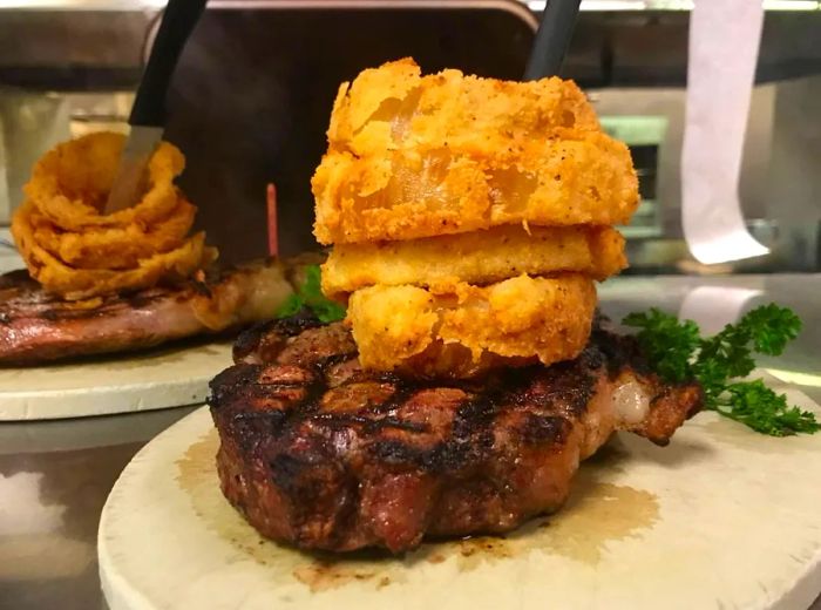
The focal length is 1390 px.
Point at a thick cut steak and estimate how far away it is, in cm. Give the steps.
Location: (418, 439)
Endpoints: (221, 449), (699, 407)
Apparent size = √((699 - 221)² + (449 - 407)²) = 480 px
Actual size ≈ 14.4 cm
Depth = focal length × actual size / apparent size = 1390 × 14.4 / 480 = 41.7 cm
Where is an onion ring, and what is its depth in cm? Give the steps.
Location: (475, 258)
Endpoints: (323, 270), (623, 246)
Apparent size = √((623 - 323)² + (270 - 246)²) = 301 px
Actual size ≈ 9.5 cm
Depth = focal length × actual size / apparent size = 1390 × 9.5 / 301 = 43.9 cm
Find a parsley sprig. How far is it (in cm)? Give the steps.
Location: (727, 364)
Endpoints: (629, 314), (819, 425)
Apparent size = √((819 - 629)² + (425 - 314)²) = 220 px
Actual size ≈ 8.2 cm
Depth = focal length × actual size / apparent size = 1390 × 8.2 / 220 = 51.8 cm
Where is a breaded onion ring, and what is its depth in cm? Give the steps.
Location: (465, 158)
Endpoints: (321, 161), (629, 158)
Apparent size = √((629 - 321)² + (161 - 158)²) = 308 px
Actual size ≈ 9.6 cm
Depth = focal length × actual size / apparent size = 1390 × 9.6 / 308 = 43.3 cm
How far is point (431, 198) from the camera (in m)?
0.427
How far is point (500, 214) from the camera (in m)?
0.429
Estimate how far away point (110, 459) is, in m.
0.535
